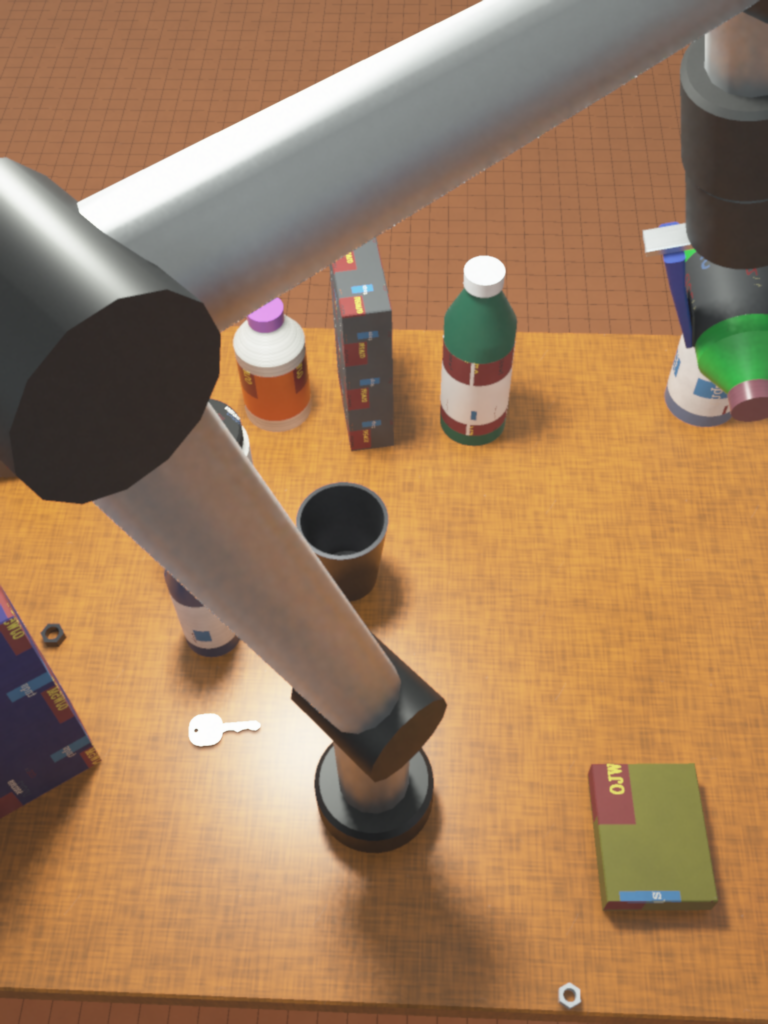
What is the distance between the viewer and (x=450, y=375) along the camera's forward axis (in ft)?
2.917

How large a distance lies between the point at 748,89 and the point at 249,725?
53.0cm

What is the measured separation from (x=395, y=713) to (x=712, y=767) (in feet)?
0.976

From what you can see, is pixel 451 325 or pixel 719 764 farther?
pixel 451 325

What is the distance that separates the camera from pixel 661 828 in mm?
739

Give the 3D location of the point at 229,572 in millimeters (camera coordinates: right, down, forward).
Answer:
(-54, 21, 384)

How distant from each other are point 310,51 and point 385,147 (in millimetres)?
2154

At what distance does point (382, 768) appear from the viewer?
62.5 cm

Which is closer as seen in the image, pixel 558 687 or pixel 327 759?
pixel 327 759

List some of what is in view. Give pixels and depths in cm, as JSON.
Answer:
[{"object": "box", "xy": [364, 346], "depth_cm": 84.1}, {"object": "bottle", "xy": [731, 332], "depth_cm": 68.7}]

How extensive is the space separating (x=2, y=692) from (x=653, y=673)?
18.16 inches

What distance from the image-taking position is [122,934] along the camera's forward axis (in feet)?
2.387

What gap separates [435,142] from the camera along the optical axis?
33.0 cm

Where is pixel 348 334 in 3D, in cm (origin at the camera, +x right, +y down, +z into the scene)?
(-2.7, -13.3, 82.8)

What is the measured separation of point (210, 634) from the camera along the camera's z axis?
810mm

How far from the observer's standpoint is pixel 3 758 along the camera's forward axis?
0.717 meters

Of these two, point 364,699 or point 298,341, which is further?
point 298,341

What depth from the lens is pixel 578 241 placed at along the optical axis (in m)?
1.962
